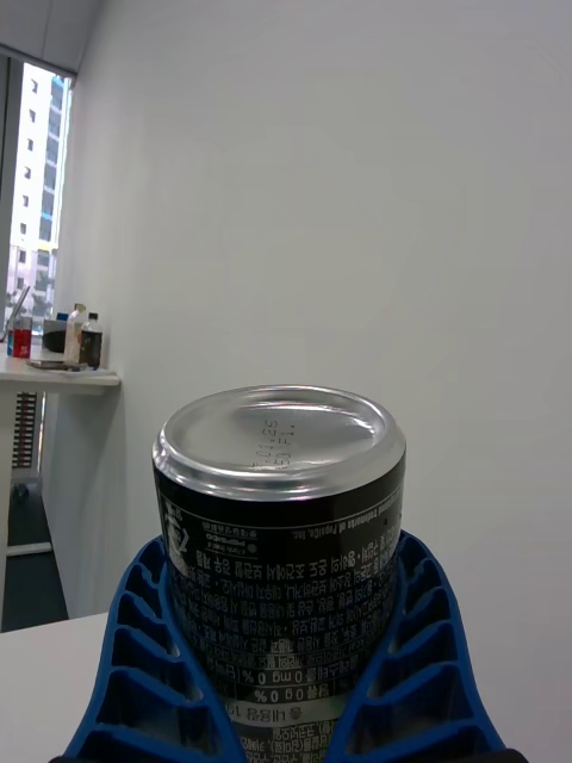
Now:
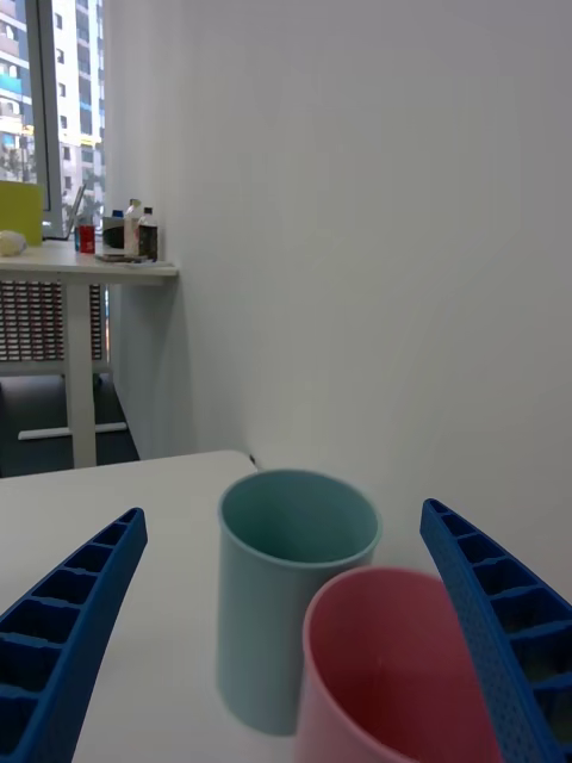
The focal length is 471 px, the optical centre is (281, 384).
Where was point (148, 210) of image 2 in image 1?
[93, 315]
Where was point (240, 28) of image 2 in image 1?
[201, 149]
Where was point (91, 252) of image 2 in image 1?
[25, 357]
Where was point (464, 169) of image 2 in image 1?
[452, 292]
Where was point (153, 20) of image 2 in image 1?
[117, 144]
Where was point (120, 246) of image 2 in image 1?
[61, 350]
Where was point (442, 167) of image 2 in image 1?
[426, 288]
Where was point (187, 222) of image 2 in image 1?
[134, 330]
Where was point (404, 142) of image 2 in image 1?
[378, 260]
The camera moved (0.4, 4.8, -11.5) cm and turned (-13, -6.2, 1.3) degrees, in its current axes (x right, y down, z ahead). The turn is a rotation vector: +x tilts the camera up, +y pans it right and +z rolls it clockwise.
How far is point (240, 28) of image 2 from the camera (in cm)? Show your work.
In image 1: (201, 149)
Lens distortion: too large to triangulate
Depth ≈ 97.7 cm
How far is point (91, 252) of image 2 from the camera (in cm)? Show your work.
In image 1: (25, 357)
Lens distortion: small
Without the rotation = (25, 357) rotated by (13, 6.2, -1.3) degrees = (78, 256)
Shift in x = 78 − 91 = -13 px
Pixels from centre = 78 − 281 = -203 px
Depth = (focal length × move right − pixels from centre × move ahead) / shift = (471 × 0.4 − (-203) × (-11.5)) / (-13) = (188.4 − 2334.5) / (-13) = -2146.1 / (-13) = 165.1 cm
